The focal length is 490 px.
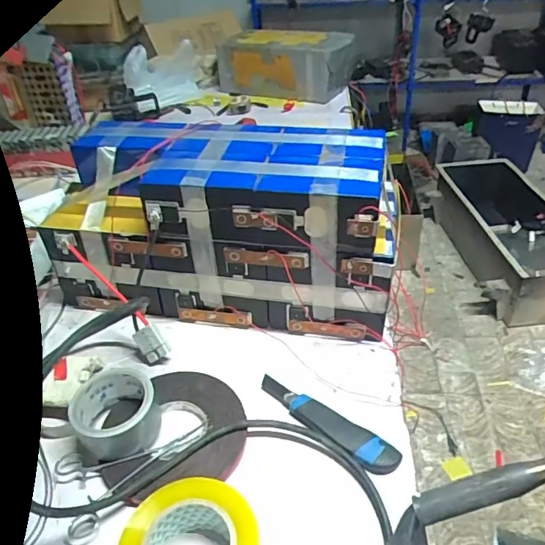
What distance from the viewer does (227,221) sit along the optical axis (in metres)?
0.622

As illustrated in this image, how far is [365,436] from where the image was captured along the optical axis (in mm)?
562

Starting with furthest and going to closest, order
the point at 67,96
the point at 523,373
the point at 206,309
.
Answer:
the point at 523,373 > the point at 67,96 > the point at 206,309

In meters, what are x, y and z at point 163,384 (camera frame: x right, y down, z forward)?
(-0.138, 0.141, 0.623)

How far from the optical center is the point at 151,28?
184.0 centimetres

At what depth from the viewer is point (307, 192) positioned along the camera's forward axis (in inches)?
22.85

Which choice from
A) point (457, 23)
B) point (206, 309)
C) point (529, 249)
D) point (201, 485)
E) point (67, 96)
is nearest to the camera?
point (201, 485)

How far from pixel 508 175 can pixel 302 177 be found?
1.795m

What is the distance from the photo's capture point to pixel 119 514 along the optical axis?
0.523 m

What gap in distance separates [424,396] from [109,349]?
109.1 centimetres

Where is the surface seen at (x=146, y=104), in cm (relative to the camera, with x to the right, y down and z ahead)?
(-37.4, -50.0, 146.6)

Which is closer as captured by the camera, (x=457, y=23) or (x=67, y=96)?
(x=67, y=96)

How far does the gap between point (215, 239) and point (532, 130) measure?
234.1cm

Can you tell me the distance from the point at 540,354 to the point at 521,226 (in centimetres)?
62.7

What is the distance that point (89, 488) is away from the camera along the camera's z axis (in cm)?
54.5

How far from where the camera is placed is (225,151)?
2.193 ft

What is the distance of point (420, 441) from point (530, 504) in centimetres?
29.2

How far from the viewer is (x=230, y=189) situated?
594mm

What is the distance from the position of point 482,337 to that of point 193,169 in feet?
4.507

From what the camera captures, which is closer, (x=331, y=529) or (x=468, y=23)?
(x=331, y=529)

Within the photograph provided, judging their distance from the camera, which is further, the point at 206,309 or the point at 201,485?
the point at 206,309

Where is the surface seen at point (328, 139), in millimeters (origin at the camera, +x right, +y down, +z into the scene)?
(77, -184, 680)

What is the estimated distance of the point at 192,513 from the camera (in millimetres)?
478
